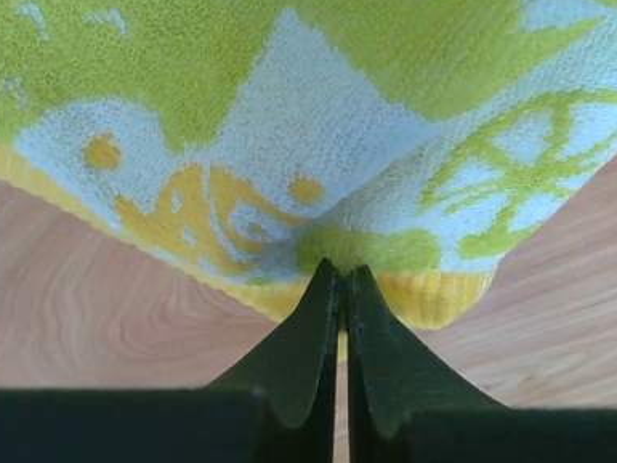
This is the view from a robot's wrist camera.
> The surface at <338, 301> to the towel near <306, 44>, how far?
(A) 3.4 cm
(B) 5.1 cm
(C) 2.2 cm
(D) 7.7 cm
B
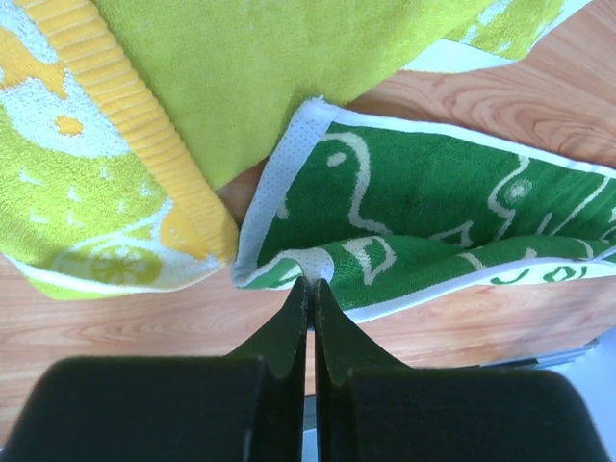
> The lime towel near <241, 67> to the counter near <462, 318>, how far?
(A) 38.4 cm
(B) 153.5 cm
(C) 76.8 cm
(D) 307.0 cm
A
